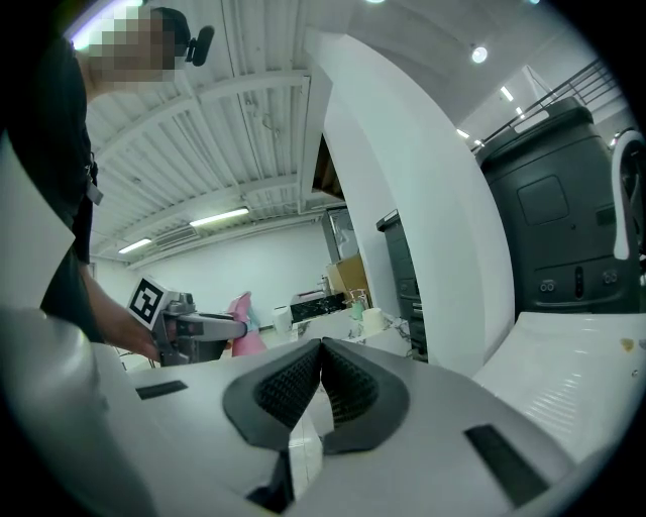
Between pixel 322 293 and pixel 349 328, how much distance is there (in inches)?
38.40

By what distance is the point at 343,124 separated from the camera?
1045 mm

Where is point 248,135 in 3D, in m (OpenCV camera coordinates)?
(-0.864, -1.447, 1.367)

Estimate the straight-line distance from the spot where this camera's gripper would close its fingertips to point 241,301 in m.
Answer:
0.19

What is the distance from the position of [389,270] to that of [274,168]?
2191mm

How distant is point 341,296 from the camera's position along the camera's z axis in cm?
139.5

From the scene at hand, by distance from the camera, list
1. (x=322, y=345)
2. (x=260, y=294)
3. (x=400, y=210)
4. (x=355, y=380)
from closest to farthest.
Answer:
(x=355, y=380) → (x=322, y=345) → (x=400, y=210) → (x=260, y=294)

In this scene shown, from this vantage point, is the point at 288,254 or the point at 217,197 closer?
the point at 217,197

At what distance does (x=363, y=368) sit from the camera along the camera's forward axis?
65 mm

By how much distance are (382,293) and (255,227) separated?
3.21 metres

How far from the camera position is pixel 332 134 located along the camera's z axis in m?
1.25

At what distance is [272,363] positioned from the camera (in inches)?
2.68

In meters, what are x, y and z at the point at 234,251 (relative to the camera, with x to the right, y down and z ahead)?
(-2.203, -0.223, 3.470)

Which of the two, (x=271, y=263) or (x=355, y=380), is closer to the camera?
(x=355, y=380)

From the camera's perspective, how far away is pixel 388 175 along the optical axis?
43.4 centimetres

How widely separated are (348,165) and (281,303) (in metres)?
3.22

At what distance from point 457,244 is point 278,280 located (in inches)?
141.68

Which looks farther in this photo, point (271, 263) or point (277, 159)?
point (271, 263)

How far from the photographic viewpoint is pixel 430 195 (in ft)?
1.02

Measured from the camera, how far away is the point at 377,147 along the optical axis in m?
0.43

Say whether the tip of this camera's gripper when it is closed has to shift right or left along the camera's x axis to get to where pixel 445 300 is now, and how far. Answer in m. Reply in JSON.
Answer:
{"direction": "right", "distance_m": 0.329}

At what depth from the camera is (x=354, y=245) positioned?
2.10 metres

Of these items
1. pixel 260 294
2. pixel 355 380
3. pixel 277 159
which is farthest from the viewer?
pixel 260 294

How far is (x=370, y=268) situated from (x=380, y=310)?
0.63 metres

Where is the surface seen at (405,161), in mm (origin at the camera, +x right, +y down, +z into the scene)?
(226, -276, 348)

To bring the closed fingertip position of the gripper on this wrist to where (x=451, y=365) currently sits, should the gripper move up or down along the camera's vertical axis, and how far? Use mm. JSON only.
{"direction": "down", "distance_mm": 253}

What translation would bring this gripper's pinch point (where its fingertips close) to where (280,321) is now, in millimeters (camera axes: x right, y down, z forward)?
(-932, 1258, 2999)
